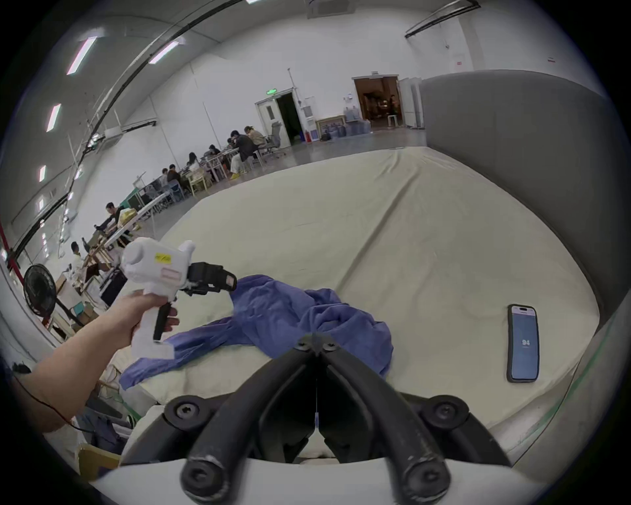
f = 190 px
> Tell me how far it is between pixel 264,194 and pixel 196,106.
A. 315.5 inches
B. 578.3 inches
A
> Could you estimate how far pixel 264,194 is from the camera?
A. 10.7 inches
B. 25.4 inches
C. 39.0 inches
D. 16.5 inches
C
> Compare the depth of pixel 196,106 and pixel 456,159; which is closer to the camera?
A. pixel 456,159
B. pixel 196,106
A
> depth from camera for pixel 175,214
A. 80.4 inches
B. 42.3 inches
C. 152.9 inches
C
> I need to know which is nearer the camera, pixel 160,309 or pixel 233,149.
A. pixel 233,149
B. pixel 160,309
B
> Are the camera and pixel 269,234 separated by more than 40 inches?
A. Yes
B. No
B
